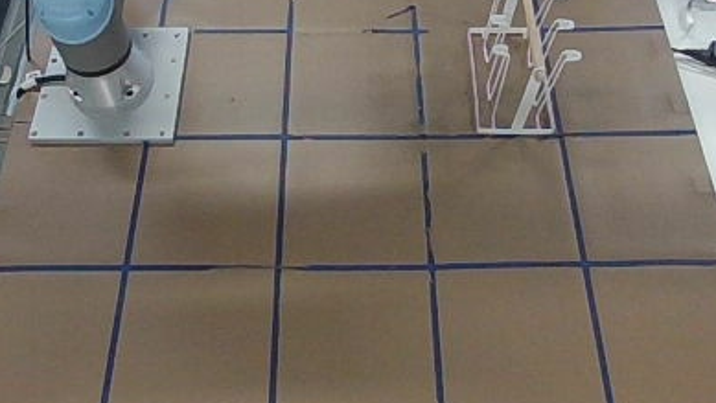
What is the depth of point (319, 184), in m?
1.134
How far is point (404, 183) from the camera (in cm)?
113.3
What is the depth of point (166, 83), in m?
1.224
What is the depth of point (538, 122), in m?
1.183
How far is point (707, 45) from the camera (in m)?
1.350
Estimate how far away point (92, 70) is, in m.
1.114
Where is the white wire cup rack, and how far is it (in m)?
(514, 78), 1.230 m
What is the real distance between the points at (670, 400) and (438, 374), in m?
0.325
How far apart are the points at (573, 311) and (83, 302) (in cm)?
74.2
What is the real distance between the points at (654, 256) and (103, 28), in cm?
92.9
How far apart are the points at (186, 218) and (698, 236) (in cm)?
82.1
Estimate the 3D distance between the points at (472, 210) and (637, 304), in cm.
28.4
